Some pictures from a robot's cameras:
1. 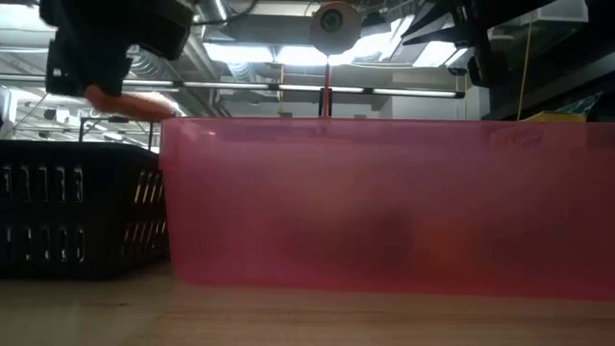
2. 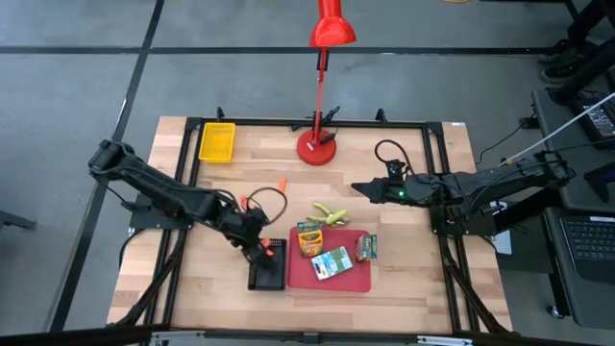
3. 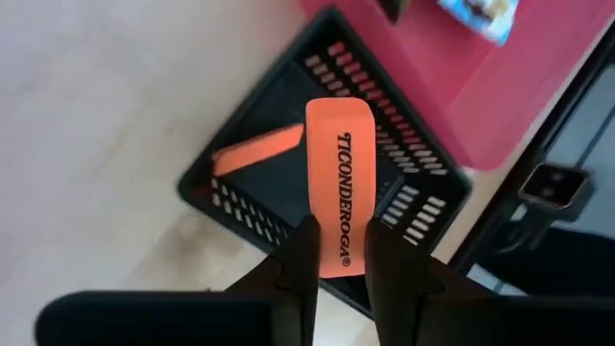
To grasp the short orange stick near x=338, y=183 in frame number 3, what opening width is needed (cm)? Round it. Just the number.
2
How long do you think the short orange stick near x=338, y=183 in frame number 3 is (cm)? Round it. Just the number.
6
